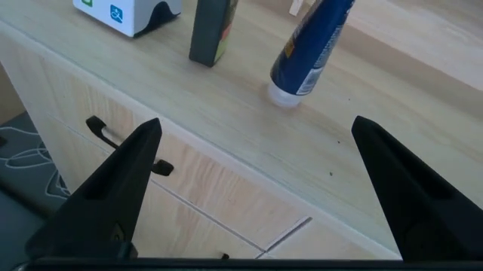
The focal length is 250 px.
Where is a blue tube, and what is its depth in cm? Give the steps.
Position in the image: (309, 45)
Opposite edges: (289, 39), (327, 58)
Span in the image = √((327 − 289)² + (58 − 39)²) = 42 px
Real span ≈ 4.4 cm
Depth = focal length × real span / span in the image = 250 × 4.4 / 42 = 26.2 cm
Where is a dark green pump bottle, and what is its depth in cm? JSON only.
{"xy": [211, 30], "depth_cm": 29.2}
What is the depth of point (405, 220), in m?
0.08
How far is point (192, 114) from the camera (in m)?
0.28
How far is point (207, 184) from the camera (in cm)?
30.8
